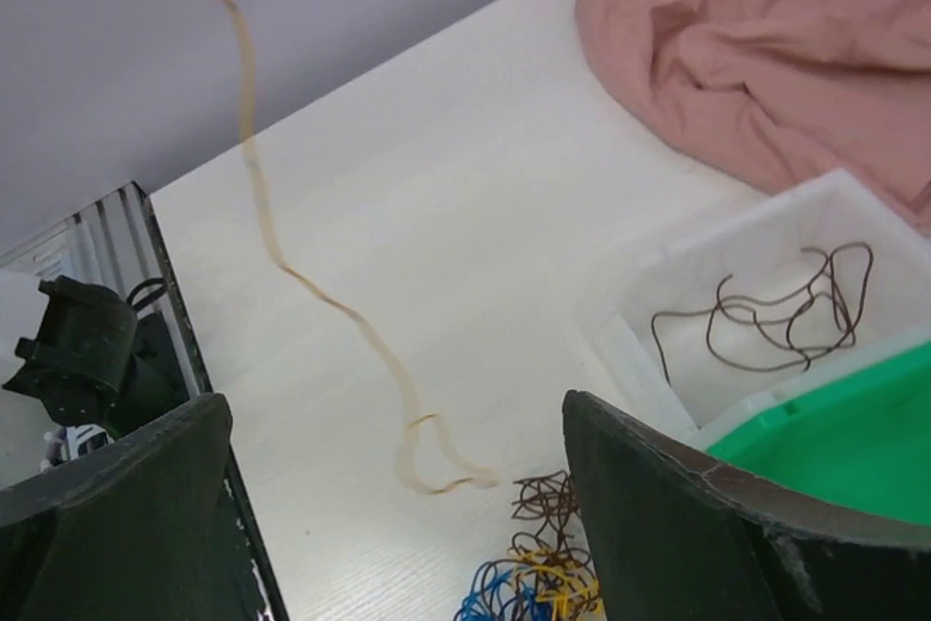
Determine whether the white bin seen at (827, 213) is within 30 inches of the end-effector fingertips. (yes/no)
Yes

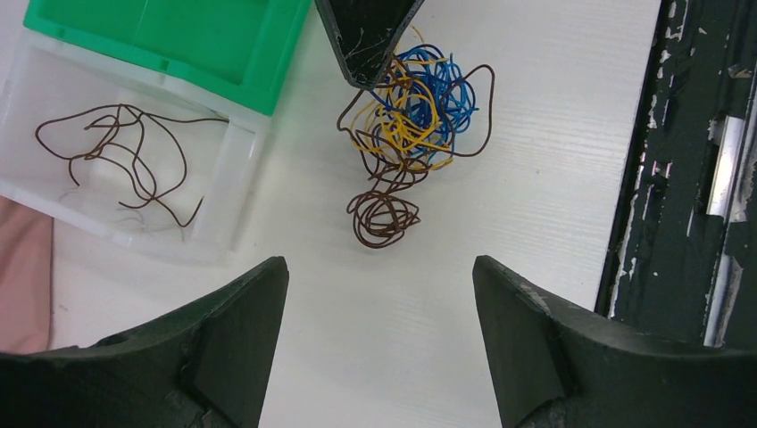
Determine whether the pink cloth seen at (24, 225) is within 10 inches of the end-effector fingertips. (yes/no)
No

